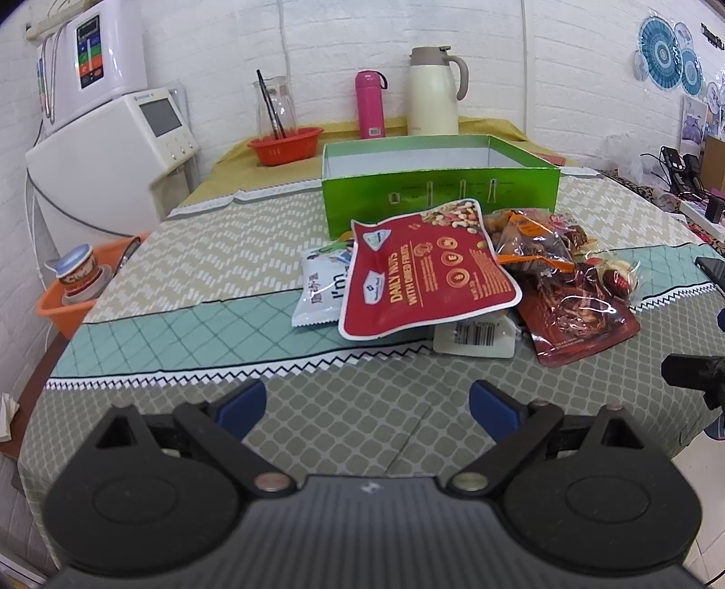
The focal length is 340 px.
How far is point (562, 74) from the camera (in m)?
0.740
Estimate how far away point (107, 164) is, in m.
0.540
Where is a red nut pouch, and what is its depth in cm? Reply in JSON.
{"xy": [429, 267], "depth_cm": 22.4}
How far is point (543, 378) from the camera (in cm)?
19.5
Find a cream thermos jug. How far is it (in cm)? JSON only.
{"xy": [434, 98], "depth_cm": 69.0}
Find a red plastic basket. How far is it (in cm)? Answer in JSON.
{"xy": [273, 152], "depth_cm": 67.2}
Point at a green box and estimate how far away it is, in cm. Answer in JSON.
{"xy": [374, 181], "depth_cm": 32.6}
